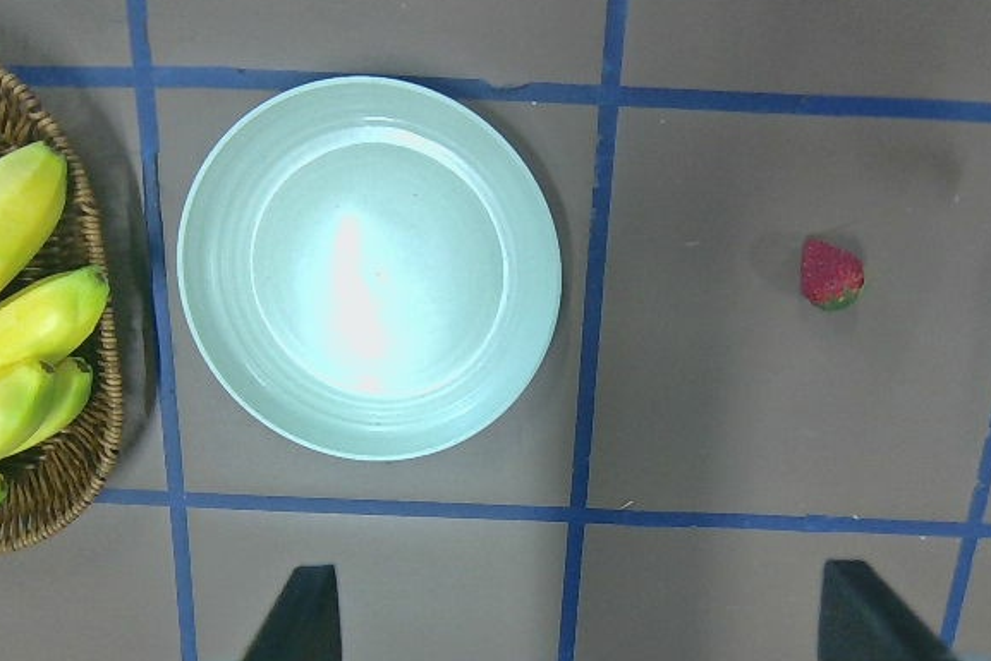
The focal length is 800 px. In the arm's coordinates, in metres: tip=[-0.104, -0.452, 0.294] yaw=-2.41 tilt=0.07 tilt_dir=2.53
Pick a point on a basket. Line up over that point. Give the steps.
Basket: at (57, 476)
Going straight down, the gripper lands at: (545, 316)
Offset right in the picture ≈ -0.273 m
Offset up in the picture ≈ -0.086 m
Picture right, in the arm's axes = (cos(yaw), sin(yaw)) = (cos(-2.41), sin(-2.41)) = (-0.744, -0.668)
Picture up, in the arm's axes = (-sin(yaw), cos(yaw)) = (0.668, -0.744)
Move = offset right × picture right + offset up × picture up = -0.273 × (-0.744, -0.668) + (-0.086) × (0.668, -0.744) = (0.146, 0.246) m
New position = tip + move = (-0.104, -0.452) + (0.146, 0.246) = (0.042, -0.206) m
Distance to move = √(0.146² + 0.246²) = 0.286 m
Already lined up (within 0.02 m)? 0.286 ≥ 0.02, so no
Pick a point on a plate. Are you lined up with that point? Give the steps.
Plate: at (371, 249)
Going straight down, the gripper lands at: (545, 316)
Offset right in the picture ≈ -0.092 m
Offset up in the picture ≈ 0.035 m
Picture right, in the arm's axes = (cos(yaw), sin(yaw)) = (cos(-2.41), sin(-2.41)) = (-0.744, -0.668)
Picture up, in the arm's axes = (-sin(yaw), cos(yaw)) = (0.668, -0.744)
Move = offset right × picture right + offset up × picture up = -0.092 × (-0.744, -0.668) + 0.035 × (0.668, -0.744) = (0.092, 0.035) m
New position = tip + move = (-0.104, -0.452) + (0.092, 0.035) = (-0.012, -0.417) m
Distance to move = √(0.092² + 0.035²) = 0.098 m
Lined up (within 0.02 m)? 0.098 ≥ 0.02, so no
